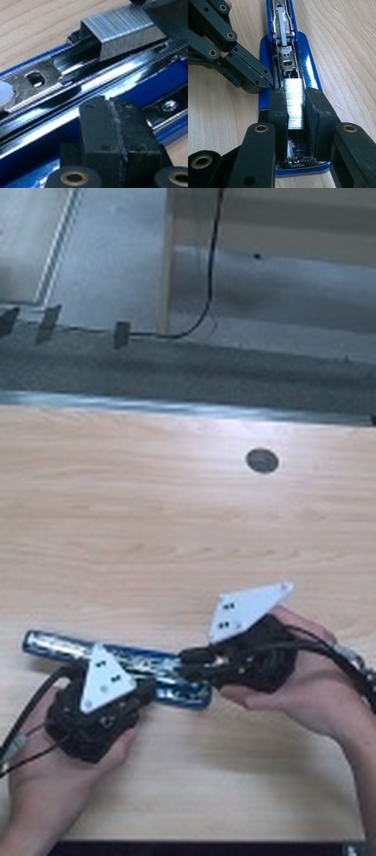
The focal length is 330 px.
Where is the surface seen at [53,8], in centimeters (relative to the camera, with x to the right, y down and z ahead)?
(-2.1, -4.3, 17.0)

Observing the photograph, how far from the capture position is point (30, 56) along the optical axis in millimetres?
149

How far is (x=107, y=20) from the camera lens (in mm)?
124

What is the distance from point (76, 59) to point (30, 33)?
5.0cm

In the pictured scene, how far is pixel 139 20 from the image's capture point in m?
0.13

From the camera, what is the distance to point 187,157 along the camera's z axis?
13.0 centimetres

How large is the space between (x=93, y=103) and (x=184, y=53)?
0.182 feet

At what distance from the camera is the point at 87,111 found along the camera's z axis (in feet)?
0.30

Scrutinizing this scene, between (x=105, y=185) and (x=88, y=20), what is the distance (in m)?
0.07

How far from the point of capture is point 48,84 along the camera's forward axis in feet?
0.35

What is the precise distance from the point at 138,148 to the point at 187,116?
5.5 cm

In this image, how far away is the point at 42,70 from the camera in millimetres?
108

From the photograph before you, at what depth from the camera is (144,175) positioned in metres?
0.08

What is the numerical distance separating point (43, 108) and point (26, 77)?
0.01 m

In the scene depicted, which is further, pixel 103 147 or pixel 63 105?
pixel 63 105

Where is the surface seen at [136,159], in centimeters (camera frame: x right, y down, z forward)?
(1.0, 1.5, 7.6)

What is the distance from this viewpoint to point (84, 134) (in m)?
0.08

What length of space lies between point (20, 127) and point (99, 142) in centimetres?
3.1

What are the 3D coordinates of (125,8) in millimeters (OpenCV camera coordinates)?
(12, -32, 129)
